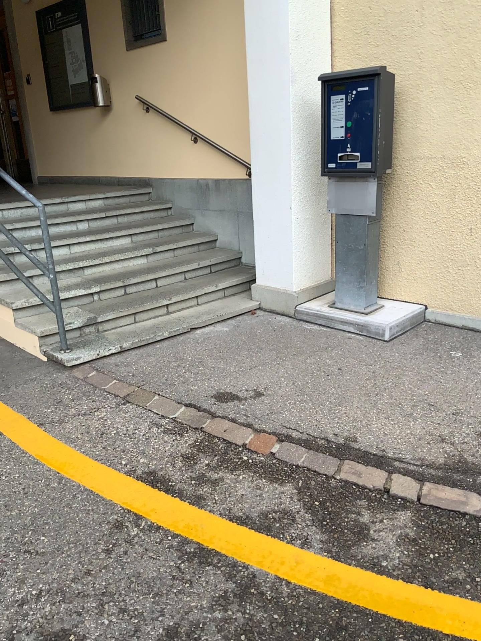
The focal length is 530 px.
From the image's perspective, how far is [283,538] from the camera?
2061mm

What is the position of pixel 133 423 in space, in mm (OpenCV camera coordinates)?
(-582, 599, 2904)

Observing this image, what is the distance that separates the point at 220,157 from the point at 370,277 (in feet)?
6.45

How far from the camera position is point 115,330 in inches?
154

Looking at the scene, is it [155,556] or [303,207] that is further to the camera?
[303,207]

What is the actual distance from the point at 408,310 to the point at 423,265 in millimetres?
354

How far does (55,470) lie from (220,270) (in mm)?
2700

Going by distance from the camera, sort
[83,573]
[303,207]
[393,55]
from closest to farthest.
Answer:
[83,573]
[393,55]
[303,207]

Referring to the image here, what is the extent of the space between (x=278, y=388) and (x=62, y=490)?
134cm

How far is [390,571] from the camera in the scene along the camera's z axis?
6.19ft

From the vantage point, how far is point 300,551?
6.48ft

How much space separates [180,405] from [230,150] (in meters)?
2.74

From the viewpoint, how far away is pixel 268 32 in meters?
3.80

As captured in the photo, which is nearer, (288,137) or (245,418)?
(245,418)

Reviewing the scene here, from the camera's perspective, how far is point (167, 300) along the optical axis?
14.3 ft

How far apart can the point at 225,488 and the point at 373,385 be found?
3.97 ft

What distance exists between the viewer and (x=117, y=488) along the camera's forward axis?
2367 millimetres

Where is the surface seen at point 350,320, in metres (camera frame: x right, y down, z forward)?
(0.83, 0.05, 3.99)

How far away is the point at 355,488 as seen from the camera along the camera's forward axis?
2.31 meters

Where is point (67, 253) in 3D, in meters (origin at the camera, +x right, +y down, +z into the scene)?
(-1.49, -0.53, 4.62)

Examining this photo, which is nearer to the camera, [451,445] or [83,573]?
[83,573]

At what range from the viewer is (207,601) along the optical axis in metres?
1.79

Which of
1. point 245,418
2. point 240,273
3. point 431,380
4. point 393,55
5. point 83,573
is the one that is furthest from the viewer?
point 240,273
